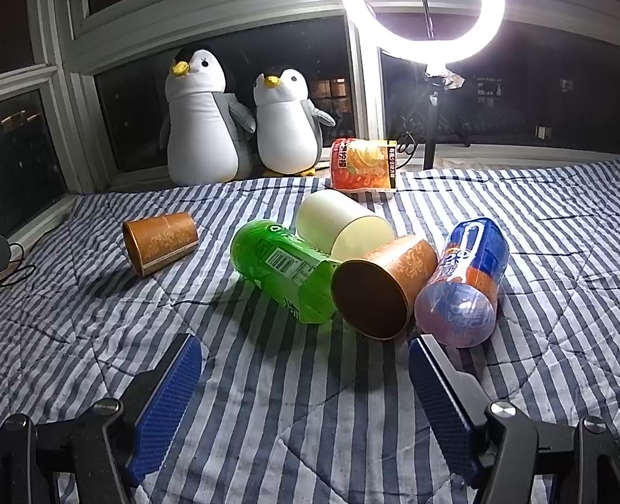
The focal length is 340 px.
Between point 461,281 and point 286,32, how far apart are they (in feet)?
2.04

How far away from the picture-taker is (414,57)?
1.639 feet

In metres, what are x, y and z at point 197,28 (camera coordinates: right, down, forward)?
(-0.231, -0.462, 0.575)

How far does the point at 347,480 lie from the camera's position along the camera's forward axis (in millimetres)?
179

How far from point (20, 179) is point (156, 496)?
0.81 m

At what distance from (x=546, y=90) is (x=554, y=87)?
25mm

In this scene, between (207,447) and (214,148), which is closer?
(207,447)

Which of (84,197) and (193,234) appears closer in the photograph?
(193,234)

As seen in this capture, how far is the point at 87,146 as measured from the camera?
741mm

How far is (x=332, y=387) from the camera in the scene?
24.5 cm

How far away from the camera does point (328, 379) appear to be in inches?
9.94

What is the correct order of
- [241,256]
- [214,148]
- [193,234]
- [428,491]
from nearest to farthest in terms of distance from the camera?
[428,491] → [241,256] → [193,234] → [214,148]

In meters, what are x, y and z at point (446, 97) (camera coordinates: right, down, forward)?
(0.288, -0.323, 0.633)

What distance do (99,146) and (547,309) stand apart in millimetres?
990

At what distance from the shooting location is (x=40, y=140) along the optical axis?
2.118 feet

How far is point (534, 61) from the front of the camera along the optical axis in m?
0.55

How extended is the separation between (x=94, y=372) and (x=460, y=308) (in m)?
0.33

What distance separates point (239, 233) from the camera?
0.34 meters

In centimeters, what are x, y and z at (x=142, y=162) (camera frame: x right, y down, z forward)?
(-44.9, -23.8, 82.2)

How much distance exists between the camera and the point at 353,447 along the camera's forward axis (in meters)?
0.20

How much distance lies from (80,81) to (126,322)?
72.1 cm

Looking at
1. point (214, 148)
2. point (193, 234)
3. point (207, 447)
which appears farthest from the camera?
point (214, 148)
